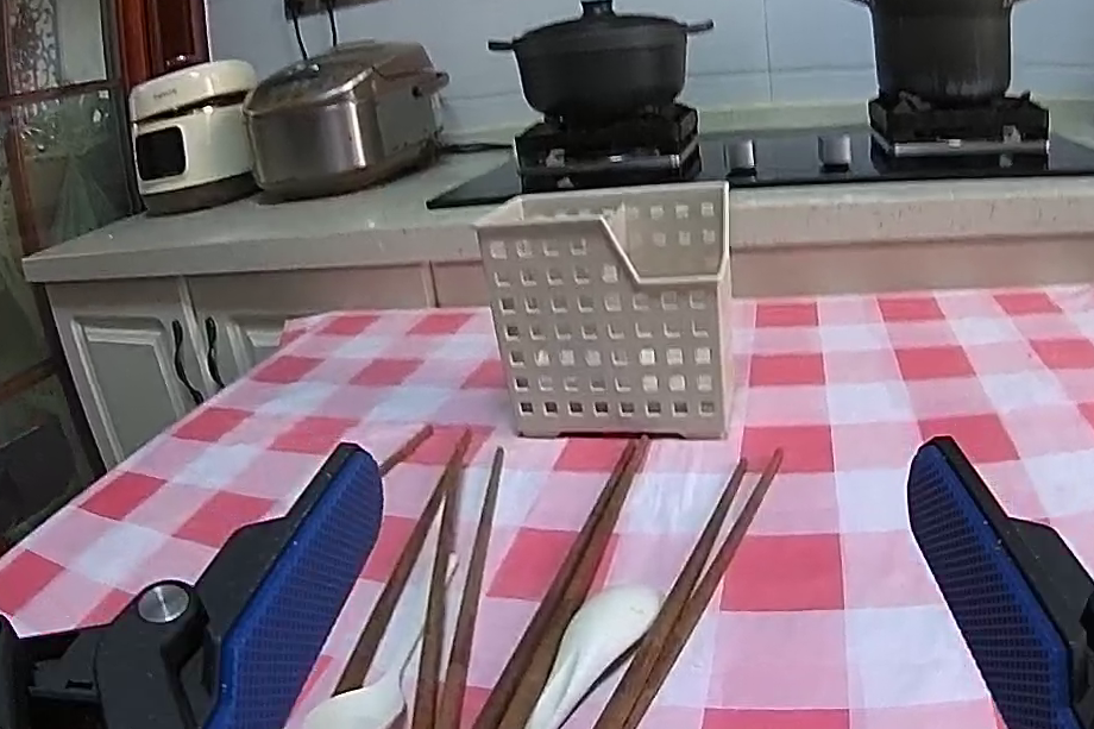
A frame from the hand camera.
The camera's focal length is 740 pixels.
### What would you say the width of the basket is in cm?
14.8cm

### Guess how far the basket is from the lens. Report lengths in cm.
43.6cm

